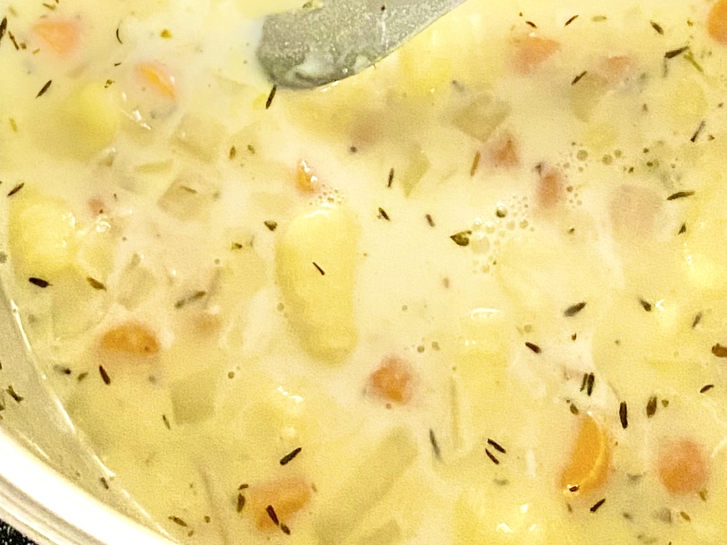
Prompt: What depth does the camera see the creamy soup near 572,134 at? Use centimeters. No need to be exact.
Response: 54

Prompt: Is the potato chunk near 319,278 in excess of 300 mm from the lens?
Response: Yep.

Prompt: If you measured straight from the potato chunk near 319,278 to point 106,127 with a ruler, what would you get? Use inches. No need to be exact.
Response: 2

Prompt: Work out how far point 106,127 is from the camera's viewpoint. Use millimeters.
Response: 549

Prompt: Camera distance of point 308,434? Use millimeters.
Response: 517

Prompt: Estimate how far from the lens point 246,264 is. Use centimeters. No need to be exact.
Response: 54

